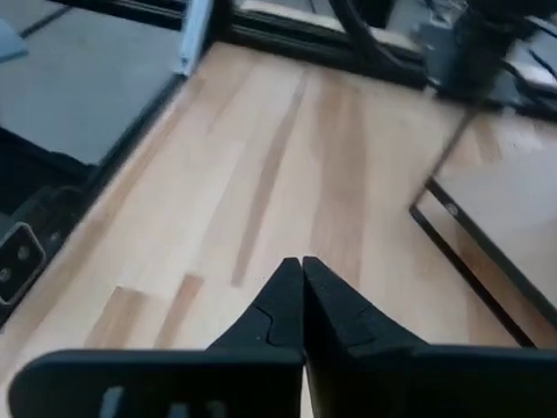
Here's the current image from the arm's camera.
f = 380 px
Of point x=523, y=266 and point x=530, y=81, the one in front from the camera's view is point x=523, y=266.
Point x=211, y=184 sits thirty-six centimetres from the camera.
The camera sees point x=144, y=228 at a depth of thirty-one centimetres.
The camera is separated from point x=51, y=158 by thirty-four centimetres.
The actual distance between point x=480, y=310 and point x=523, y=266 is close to five centimetres.
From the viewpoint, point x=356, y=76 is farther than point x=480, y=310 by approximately twenty-three centimetres.
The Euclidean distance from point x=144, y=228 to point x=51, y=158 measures thirteen centimetres.
